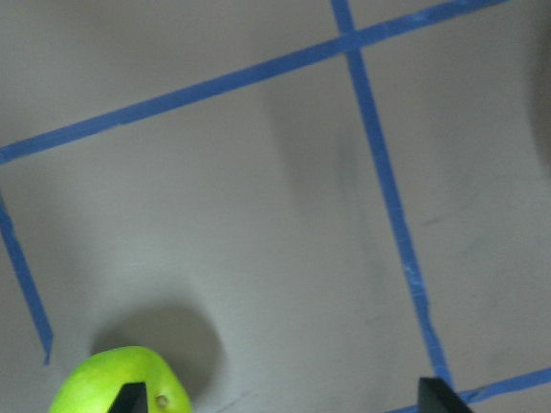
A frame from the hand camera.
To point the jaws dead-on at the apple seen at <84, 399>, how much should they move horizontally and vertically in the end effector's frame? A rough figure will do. The end effector points straight at the apple seen at <84, 399> after shifting 10 centimeters to the left and 5 centimeters down.
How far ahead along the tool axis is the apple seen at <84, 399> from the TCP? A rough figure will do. Measured along the approach axis, the fingertips are short of the apple seen at <84, 399> by 9 centimeters.
